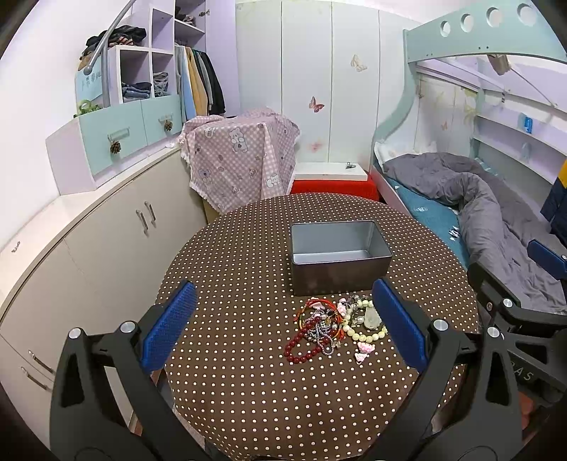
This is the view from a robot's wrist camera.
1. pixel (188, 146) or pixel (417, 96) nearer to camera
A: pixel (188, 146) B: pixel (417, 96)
A: pixel (188, 146)
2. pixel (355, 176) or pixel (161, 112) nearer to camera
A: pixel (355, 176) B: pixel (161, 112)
B: pixel (161, 112)
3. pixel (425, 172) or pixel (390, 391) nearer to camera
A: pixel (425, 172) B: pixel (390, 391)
B: pixel (390, 391)
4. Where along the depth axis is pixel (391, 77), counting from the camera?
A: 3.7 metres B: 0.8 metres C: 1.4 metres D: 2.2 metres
C: 1.4 metres
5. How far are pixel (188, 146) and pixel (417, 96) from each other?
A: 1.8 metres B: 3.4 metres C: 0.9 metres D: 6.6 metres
A: 1.8 metres
